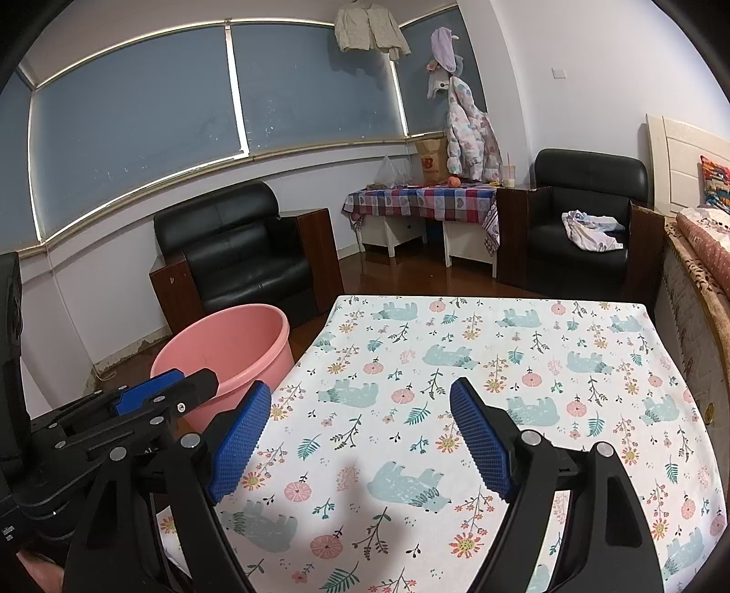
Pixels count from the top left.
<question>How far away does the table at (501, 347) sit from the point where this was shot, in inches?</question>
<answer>12.1 in.</answer>
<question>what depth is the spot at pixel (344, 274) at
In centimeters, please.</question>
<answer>200.8 cm.</answer>
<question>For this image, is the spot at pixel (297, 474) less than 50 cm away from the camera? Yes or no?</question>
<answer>Yes.</answer>
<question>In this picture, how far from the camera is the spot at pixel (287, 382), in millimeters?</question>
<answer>306 mm.</answer>
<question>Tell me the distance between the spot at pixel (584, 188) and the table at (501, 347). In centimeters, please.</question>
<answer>163.1 cm.</answer>
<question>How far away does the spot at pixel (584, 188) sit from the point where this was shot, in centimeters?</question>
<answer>116.6 cm.</answer>
